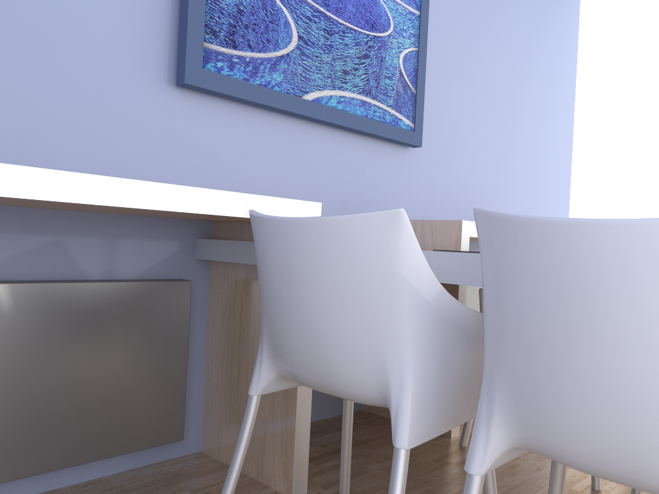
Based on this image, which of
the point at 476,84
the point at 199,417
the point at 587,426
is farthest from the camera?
the point at 476,84

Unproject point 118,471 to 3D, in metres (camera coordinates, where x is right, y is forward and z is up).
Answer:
(-0.64, 1.72, -0.68)

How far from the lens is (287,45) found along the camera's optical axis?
2042 millimetres

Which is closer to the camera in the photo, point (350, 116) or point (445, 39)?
point (350, 116)

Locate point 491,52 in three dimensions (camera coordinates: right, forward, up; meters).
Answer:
(0.91, 3.20, 1.09)

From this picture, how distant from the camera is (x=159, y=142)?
1778 millimetres

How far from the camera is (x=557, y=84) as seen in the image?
3850 millimetres

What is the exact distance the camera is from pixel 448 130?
2925 mm

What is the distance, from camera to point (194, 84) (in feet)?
5.82

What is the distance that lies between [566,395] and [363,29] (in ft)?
6.24

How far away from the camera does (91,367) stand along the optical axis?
1.57 m

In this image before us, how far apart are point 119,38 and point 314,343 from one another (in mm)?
1134

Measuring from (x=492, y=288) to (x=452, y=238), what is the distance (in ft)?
4.49

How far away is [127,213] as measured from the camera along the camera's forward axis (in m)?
1.57

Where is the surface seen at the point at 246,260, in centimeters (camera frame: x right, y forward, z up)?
(-25, 169, -4)

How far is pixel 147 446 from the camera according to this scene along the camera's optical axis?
1.70m

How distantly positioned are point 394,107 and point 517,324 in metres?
1.81

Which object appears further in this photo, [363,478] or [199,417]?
[199,417]

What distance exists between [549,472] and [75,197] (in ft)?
5.52

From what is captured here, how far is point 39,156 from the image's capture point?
1.53 meters

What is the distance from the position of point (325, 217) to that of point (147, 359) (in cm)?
92

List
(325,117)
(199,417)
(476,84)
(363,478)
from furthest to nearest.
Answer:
(476,84), (325,117), (199,417), (363,478)

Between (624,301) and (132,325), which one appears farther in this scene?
(132,325)
